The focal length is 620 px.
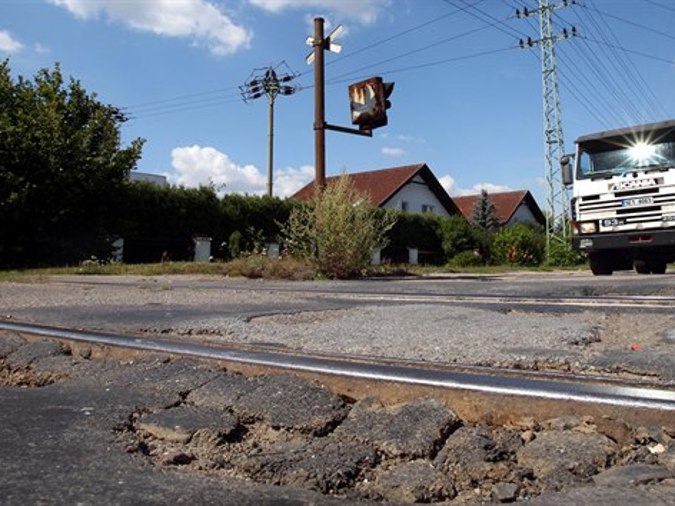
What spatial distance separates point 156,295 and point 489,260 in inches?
1026

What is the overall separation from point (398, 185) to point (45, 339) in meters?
35.7

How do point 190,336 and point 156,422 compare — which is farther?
point 190,336

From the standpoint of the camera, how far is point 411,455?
1.78 m

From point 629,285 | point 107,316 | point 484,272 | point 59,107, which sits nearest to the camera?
point 107,316

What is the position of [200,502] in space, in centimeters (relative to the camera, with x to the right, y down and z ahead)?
(-33, 61, 154)

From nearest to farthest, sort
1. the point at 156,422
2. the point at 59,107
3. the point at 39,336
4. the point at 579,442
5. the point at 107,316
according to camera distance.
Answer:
the point at 579,442 → the point at 156,422 → the point at 39,336 → the point at 107,316 → the point at 59,107

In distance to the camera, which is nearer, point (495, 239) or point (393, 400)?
point (393, 400)

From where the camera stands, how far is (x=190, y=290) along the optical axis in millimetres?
8009

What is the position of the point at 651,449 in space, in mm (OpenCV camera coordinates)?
(878, 550, 1691)

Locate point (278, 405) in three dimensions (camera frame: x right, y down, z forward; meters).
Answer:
(-0.21, 0.54, 2.24)

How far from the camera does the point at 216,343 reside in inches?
135

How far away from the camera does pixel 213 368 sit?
2.81 m

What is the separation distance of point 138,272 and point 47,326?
1050 centimetres

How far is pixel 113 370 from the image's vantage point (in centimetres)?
298

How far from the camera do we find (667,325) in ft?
12.4

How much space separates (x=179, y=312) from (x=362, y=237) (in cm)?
702

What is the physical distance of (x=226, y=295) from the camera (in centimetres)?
723

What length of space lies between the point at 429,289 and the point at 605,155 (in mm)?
5557

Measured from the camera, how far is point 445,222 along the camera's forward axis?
3185 cm

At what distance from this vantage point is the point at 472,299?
19.6 feet

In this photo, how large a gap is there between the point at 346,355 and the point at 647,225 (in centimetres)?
938

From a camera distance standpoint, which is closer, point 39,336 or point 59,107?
point 39,336
